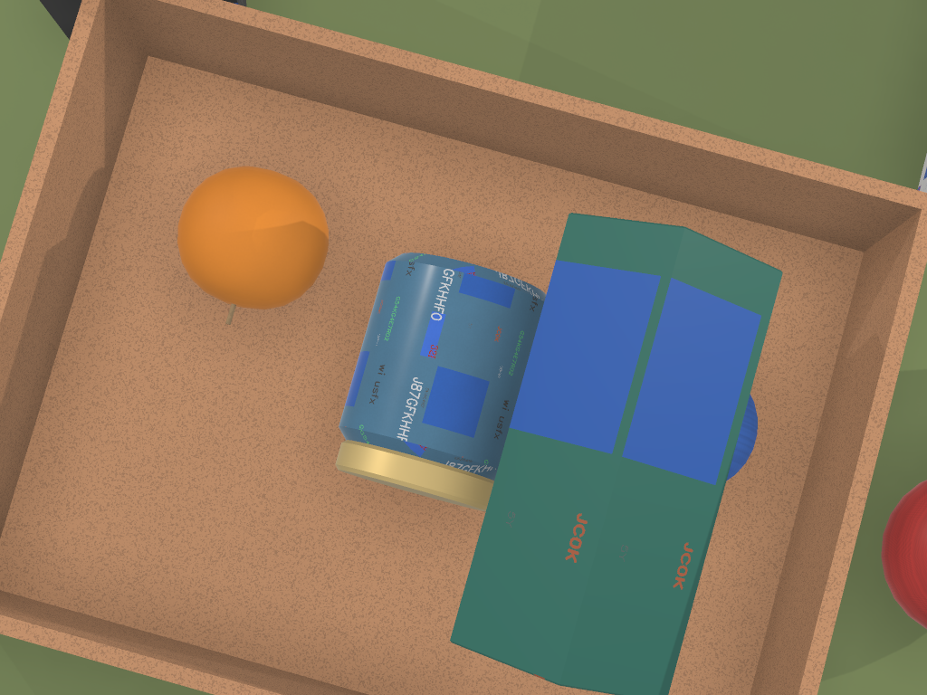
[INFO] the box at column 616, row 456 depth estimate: 77.4 centimetres
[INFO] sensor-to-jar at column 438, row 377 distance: 83.7 centimetres
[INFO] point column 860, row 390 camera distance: 84.0 centimetres
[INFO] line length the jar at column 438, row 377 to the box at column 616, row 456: 10.5 centimetres
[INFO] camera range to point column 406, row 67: 82.2 centimetres
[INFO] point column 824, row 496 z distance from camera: 85.7 centimetres
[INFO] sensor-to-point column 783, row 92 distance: 94.4 centimetres
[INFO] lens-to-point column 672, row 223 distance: 93.3 centimetres
